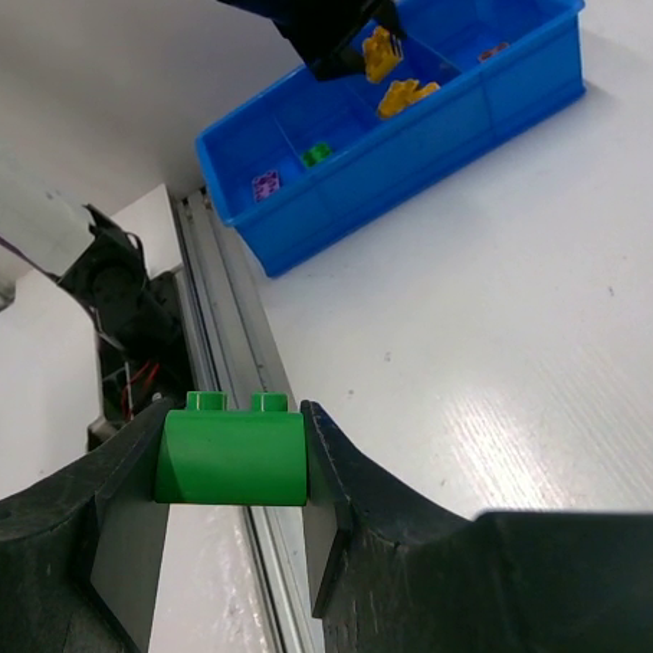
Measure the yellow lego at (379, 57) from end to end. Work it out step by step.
Physical size ≈ 3.7 cm
Endpoints: (364, 42), (391, 69)
Size in pixels = √((391 − 364)² + (69 − 42)²) = 38 px
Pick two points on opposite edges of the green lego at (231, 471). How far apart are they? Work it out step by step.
Physical size ≈ 2.0 cm
Endpoints: (231, 412), (231, 504)
Size in pixels = 504 − 412 = 92 px
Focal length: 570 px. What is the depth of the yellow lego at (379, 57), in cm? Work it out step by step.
Depth = focal length × physical size ÷ size in pixels = 570 × 3.7 ÷ 38 = 55.5 cm
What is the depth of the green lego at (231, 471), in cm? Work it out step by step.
Depth = focal length × physical size ÷ size in pixels = 570 × 2.0 ÷ 92 = 12.4 cm
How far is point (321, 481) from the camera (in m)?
0.10
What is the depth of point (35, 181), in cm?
43.9
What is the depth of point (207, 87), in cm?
71.2
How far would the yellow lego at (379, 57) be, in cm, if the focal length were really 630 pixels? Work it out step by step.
Depth = focal length × physical size ÷ size in pixels = 630 × 3.7 ÷ 38 = 61.3 cm
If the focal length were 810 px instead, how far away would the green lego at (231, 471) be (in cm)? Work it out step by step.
Depth = focal length × physical size ÷ size in pixels = 810 × 2.0 ÷ 92 = 17.6 cm
